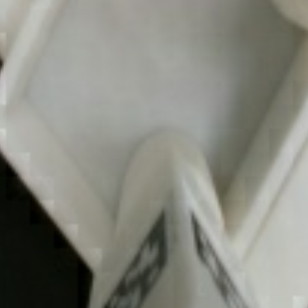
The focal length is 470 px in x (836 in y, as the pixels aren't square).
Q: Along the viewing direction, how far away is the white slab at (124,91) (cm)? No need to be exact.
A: about 15 cm
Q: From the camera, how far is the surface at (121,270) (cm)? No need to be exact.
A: about 11 cm
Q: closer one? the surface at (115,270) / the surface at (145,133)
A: the surface at (115,270)
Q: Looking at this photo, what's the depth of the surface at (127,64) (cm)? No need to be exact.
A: about 15 cm
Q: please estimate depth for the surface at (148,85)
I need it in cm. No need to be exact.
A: about 15 cm
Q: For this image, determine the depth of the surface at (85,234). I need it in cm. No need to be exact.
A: about 13 cm
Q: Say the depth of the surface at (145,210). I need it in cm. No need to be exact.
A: about 12 cm
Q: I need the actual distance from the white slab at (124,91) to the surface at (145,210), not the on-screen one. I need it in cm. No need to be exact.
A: about 4 cm
